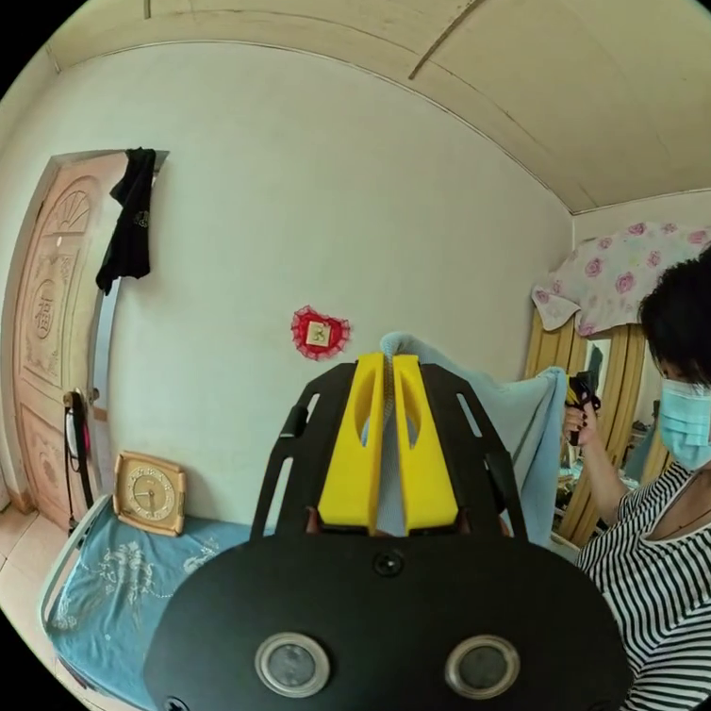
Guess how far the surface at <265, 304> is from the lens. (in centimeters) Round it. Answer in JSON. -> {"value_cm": 144}
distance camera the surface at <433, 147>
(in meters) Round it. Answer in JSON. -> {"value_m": 1.64}
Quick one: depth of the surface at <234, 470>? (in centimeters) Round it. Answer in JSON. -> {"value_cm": 147}
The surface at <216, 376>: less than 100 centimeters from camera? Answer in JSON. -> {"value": false}
